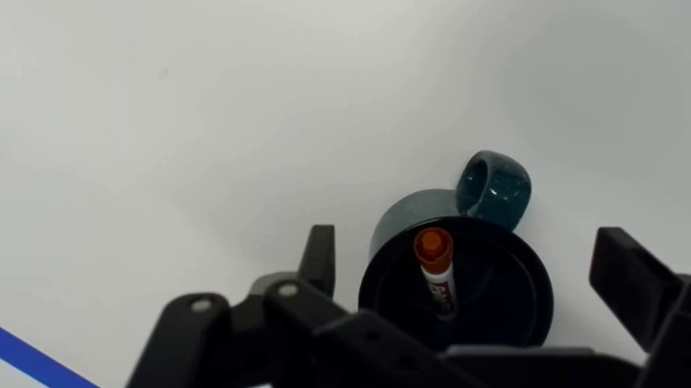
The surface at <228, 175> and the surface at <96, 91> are 102 mm apart.
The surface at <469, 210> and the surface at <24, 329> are 340 mm apart.
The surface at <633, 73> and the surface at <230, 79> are 265 mm apart.
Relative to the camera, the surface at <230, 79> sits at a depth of 323 mm.
